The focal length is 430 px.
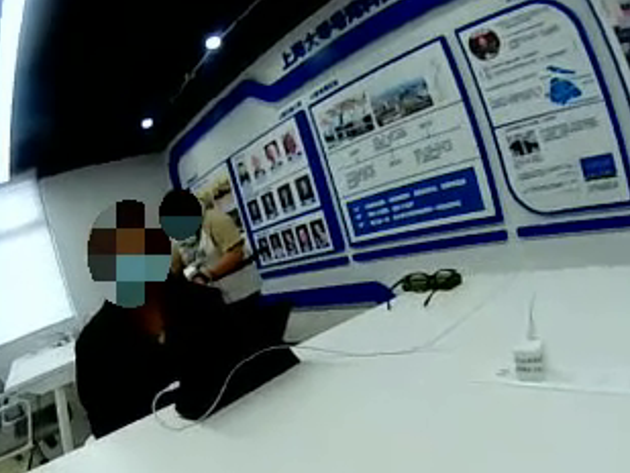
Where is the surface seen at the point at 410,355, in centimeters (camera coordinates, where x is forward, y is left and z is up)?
(61.0, -14.5, -17.3)

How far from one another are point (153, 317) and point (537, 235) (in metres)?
1.923

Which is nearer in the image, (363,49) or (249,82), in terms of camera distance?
(363,49)

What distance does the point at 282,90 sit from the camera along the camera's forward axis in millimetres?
3193

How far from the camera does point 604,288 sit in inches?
26.60

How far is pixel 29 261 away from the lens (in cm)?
376.2

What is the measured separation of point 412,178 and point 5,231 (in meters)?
3.926

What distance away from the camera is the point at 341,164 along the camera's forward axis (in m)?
2.958

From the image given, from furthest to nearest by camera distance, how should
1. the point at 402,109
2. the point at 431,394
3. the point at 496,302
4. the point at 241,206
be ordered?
the point at 241,206, the point at 402,109, the point at 496,302, the point at 431,394

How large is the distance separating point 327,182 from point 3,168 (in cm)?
301.3

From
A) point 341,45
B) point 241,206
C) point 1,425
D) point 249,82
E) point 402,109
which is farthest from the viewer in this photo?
point 241,206

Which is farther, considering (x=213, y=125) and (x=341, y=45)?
(x=213, y=125)

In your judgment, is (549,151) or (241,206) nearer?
(549,151)

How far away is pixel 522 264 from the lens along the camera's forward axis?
7.030 feet

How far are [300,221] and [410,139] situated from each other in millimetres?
1233

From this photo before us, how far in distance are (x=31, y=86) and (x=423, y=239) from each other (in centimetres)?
333.7

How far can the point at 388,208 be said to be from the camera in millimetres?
2755

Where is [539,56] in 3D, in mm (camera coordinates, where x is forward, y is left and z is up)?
(1795, -1091, 958)

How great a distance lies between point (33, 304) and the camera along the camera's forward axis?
3.693m

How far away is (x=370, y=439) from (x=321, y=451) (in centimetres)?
5.1

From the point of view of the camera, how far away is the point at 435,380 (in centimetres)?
49.5

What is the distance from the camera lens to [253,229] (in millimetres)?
3907

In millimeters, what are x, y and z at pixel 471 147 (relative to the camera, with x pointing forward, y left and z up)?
(2222, -848, 518)
